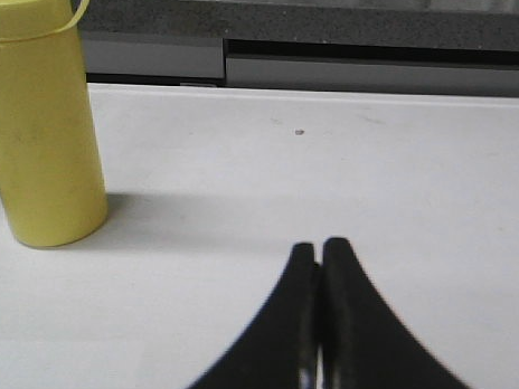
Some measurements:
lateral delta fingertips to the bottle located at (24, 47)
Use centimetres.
It's 16.0 centimeters left.
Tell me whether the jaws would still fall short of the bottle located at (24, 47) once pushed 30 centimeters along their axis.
no
